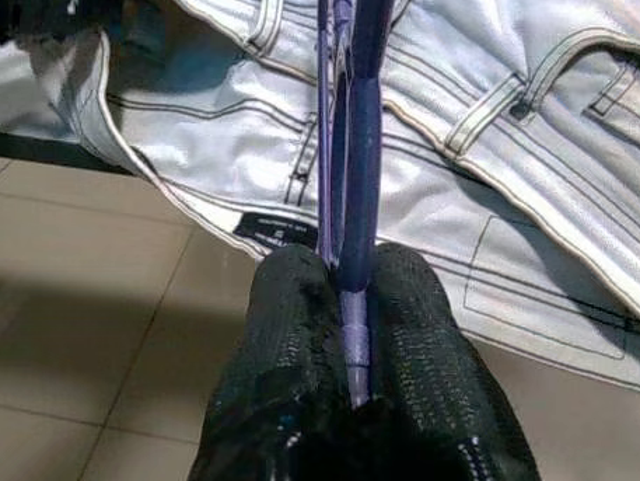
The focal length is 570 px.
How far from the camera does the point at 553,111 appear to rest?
271 millimetres

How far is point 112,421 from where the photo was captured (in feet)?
2.934

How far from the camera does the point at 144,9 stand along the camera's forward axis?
0.288 meters

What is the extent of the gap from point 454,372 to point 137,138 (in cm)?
25.5

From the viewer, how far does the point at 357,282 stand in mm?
83

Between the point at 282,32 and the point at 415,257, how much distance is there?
226mm

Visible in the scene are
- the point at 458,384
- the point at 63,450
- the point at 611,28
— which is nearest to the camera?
the point at 458,384

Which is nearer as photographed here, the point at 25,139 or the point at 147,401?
the point at 25,139

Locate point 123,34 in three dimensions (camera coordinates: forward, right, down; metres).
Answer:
(0.287, -0.101, -0.106)

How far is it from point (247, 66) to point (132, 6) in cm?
6.7

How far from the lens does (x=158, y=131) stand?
286 millimetres

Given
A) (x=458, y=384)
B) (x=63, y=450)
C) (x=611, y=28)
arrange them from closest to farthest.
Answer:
1. (x=458, y=384)
2. (x=611, y=28)
3. (x=63, y=450)

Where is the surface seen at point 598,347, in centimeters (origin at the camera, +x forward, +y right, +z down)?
(27.5, 13.3, 5.1)

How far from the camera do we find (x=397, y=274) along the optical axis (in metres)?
0.081

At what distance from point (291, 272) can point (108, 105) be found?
0.248 meters

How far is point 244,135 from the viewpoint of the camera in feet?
0.912

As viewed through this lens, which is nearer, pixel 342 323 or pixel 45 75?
pixel 342 323

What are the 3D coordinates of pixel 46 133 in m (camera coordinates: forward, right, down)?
(0.286, -0.141, -0.055)

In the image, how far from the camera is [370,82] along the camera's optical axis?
0.074 m

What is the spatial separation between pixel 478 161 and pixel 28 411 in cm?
87.6

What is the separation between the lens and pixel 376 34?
0.065 meters

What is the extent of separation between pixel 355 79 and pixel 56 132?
0.844 feet

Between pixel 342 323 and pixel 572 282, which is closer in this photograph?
pixel 342 323
